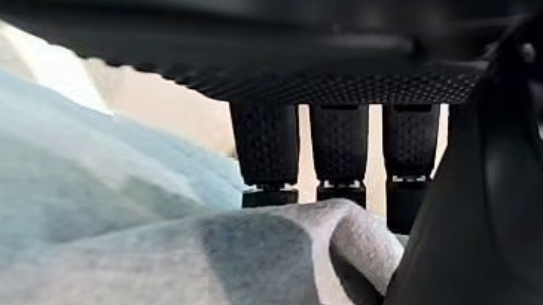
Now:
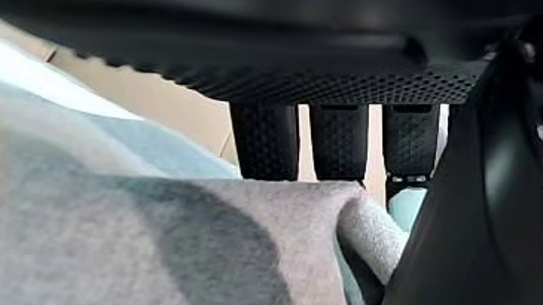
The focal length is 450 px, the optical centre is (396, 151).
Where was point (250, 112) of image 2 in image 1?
on the gripper
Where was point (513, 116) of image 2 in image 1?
on the gripper
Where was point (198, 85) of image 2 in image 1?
on the gripper
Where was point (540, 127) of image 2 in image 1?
on the gripper
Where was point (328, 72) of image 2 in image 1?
on the gripper
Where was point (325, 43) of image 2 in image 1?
on the gripper
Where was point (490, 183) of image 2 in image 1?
on the gripper
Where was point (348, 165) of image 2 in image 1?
on the gripper
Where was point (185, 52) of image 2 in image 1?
on the gripper
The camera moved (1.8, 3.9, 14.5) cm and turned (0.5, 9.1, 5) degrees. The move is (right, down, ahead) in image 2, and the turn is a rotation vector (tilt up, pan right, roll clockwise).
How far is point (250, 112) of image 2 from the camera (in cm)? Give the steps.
In image 1: it moves with the camera, so can't triangulate
Depth by eye ≈ 10.2 cm
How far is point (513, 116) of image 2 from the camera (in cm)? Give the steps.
In image 1: it moves with the camera, so can't triangulate
Depth by eye ≈ 6.2 cm
